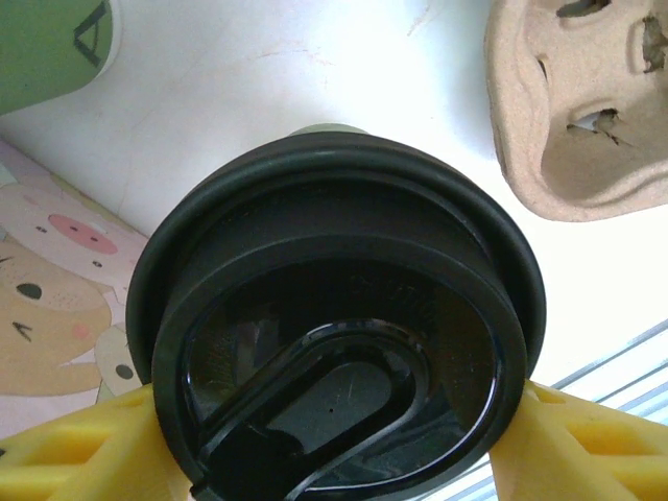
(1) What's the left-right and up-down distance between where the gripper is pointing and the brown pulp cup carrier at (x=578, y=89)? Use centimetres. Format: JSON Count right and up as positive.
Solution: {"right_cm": 10.3, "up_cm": 5.8}
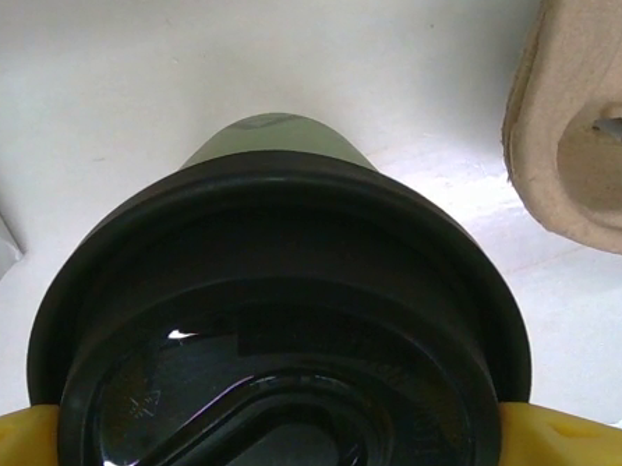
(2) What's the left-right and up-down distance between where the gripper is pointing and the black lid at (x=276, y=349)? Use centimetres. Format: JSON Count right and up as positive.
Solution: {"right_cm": -0.1, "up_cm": 2.7}
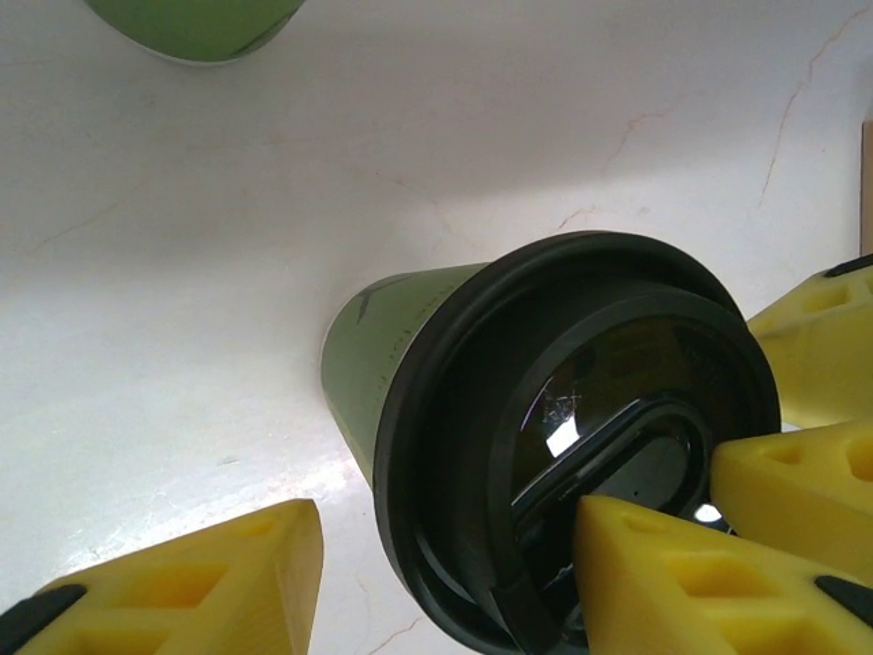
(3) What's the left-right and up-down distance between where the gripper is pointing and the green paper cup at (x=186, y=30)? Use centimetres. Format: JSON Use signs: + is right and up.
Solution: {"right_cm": -6.3, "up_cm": 8.1}
